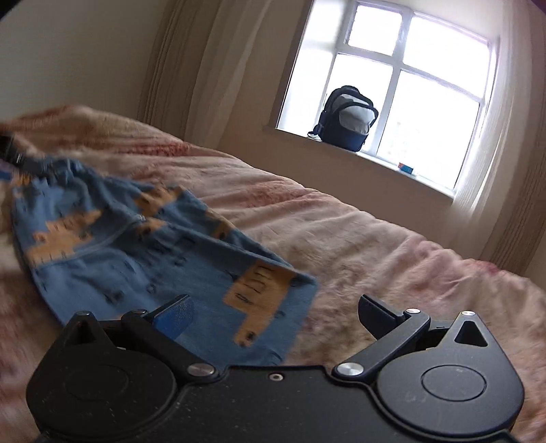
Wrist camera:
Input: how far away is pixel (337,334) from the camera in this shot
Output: Seen from the camera, pixel (337,334) lies at a depth of 20.0 cm.
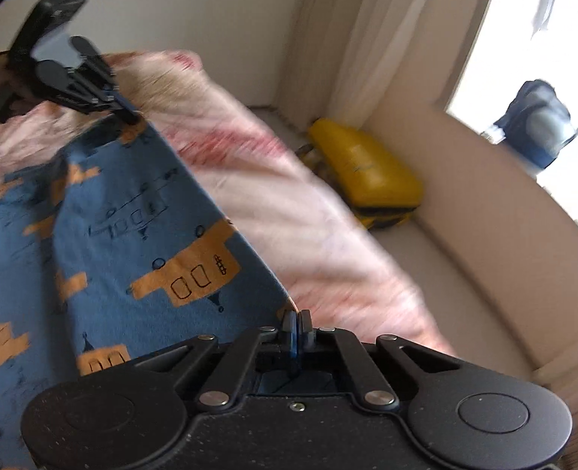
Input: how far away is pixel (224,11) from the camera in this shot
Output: Seen from the camera, pixel (224,11) lies at a depth of 153.3 cm.
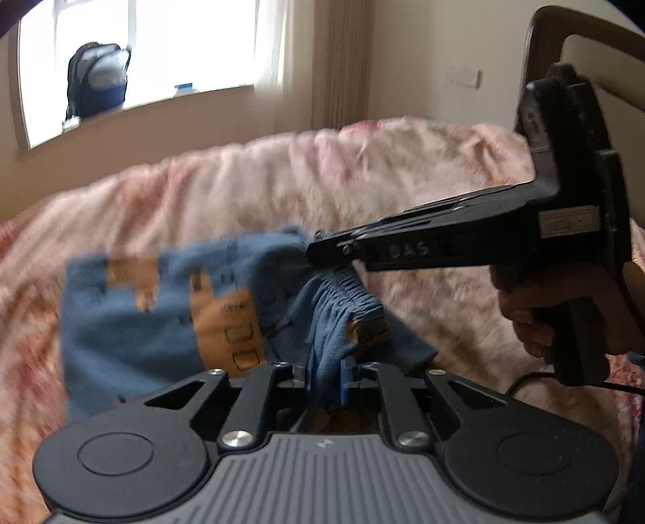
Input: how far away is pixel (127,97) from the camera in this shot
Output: Seen from the camera, pixel (127,97) lies at a depth of 124.3 cm.
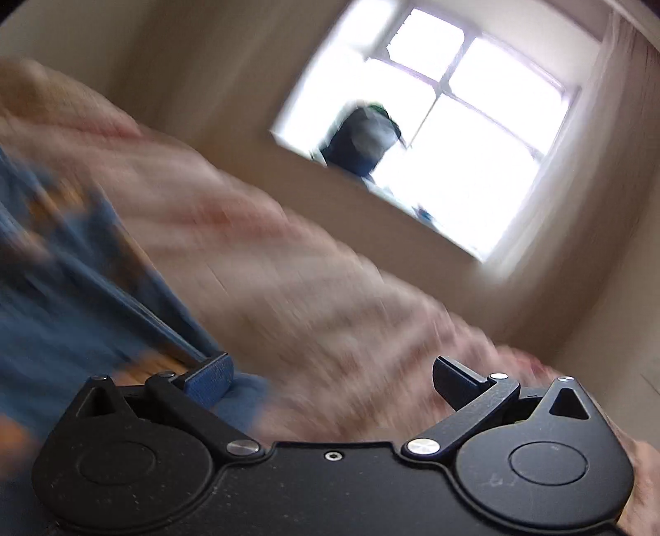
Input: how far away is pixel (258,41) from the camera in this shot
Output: Seen from the camera, pixel (258,41) lies at a depth of 132.9 cm.
